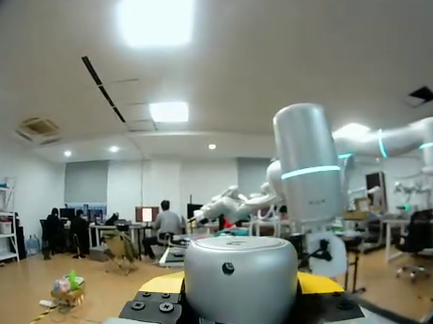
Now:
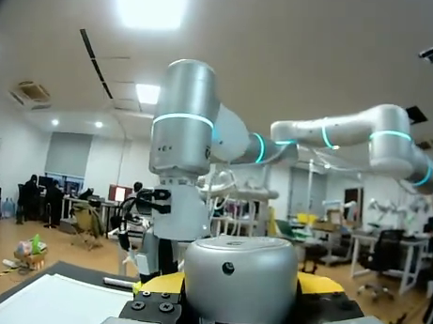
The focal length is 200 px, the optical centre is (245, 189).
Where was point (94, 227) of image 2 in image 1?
[127, 252]
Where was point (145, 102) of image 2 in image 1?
[160, 121]
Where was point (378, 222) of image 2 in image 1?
[405, 204]
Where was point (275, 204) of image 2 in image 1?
hidden
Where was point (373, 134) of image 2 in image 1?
[423, 145]
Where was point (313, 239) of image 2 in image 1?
[351, 232]
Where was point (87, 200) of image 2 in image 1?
[115, 225]
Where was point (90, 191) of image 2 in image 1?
[115, 215]
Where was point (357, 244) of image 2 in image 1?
[389, 229]
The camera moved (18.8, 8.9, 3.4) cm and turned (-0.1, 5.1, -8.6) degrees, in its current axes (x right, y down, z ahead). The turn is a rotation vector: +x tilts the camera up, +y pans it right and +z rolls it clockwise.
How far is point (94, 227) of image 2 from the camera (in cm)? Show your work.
Same point in image 1: (127, 252)
Lens distortion: too large to triangulate
Depth by eye ≈ 258.7 cm
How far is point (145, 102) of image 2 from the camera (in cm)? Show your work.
Same point in image 1: (160, 121)
Lens distortion: too large to triangulate
Depth by eye ≈ 293.5 cm
